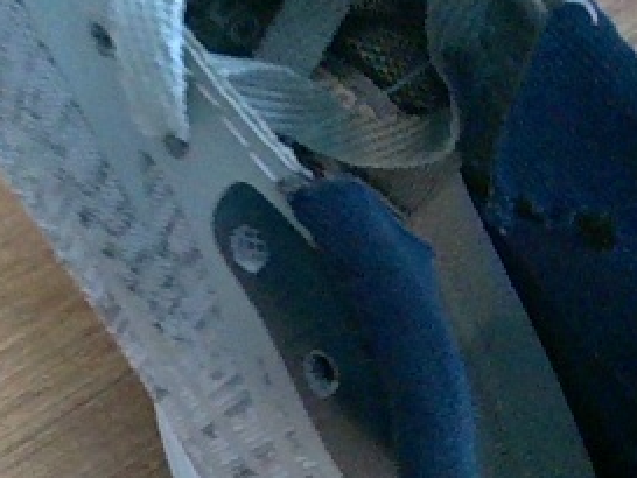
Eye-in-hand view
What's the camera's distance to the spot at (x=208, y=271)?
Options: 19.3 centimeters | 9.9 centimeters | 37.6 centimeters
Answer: 9.9 centimeters
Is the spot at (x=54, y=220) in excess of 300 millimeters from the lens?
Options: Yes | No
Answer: No
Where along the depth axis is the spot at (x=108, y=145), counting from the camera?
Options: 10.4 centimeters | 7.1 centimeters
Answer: 10.4 centimeters
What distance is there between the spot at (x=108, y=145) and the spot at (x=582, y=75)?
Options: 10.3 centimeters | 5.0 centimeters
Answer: 5.0 centimeters
